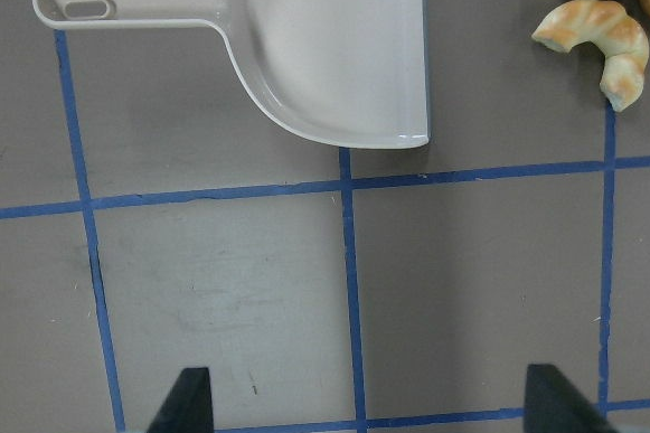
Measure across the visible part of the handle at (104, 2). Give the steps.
Physical size ≈ 13.1 cm
Edges: (34, 4), (226, 0)
Apparent size = √((226 - 34)² + (4 - 0)²) = 192 px
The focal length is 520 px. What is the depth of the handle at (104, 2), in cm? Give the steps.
Depth = focal length × physical size / apparent size = 520 × 13.1 / 192 = 35.5 cm
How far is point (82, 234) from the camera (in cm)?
48.2
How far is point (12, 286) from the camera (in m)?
0.49
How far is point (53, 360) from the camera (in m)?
0.51
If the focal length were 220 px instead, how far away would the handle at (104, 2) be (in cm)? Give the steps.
Depth = focal length × physical size / apparent size = 220 × 13.1 / 192 = 15.0 cm
